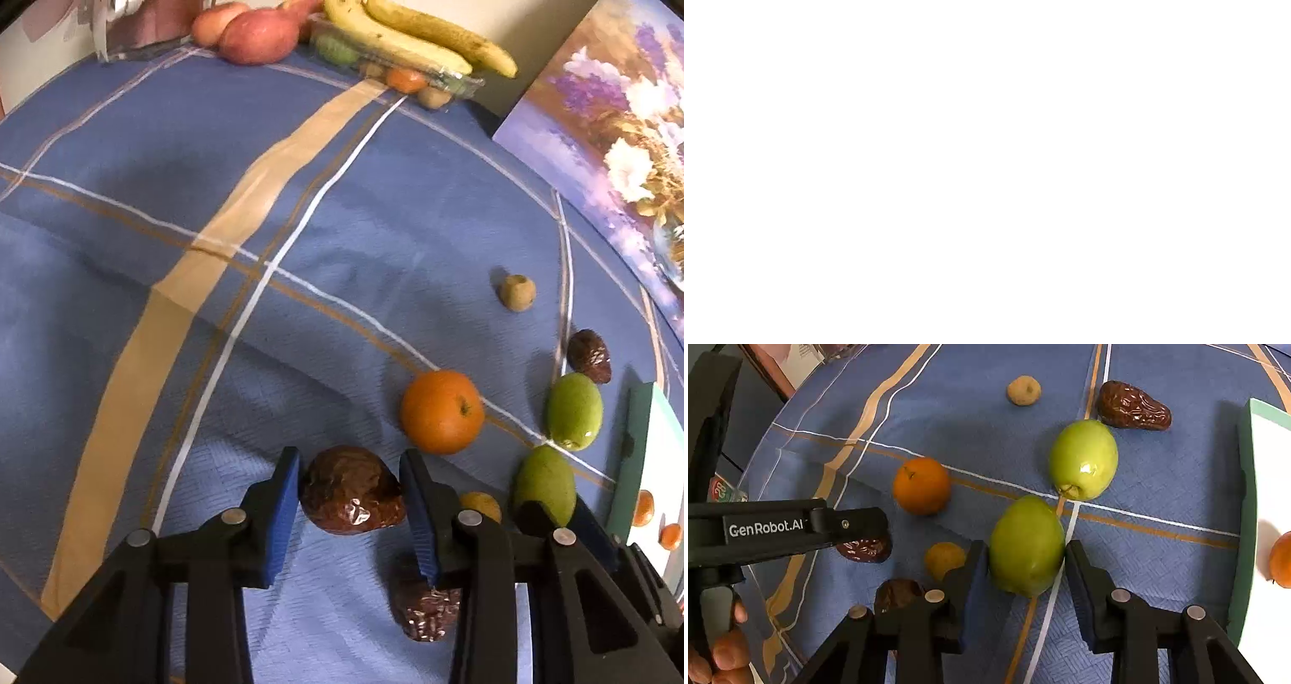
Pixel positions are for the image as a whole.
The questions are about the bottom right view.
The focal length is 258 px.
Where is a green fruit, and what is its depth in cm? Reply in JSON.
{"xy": [1027, 546], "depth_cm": 10.9}
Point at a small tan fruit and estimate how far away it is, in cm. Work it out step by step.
Pixel: (1024, 390)
Opposite edges: (1012, 403), (1036, 379)
Apparent span = sqrt((1036 - 1012)^2 + (403 - 379)^2) = 34 px
Real span ≈ 2.7 cm
Depth = focal length * real span / apparent span = 258 * 2.7 / 34 = 20.5 cm
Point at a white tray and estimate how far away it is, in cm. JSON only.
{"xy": [1246, 486], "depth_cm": 11.9}
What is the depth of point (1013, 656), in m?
0.114
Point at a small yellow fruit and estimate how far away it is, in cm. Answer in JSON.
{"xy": [943, 559], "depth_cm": 12.9}
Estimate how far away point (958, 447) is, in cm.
19.1
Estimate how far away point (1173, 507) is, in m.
0.138
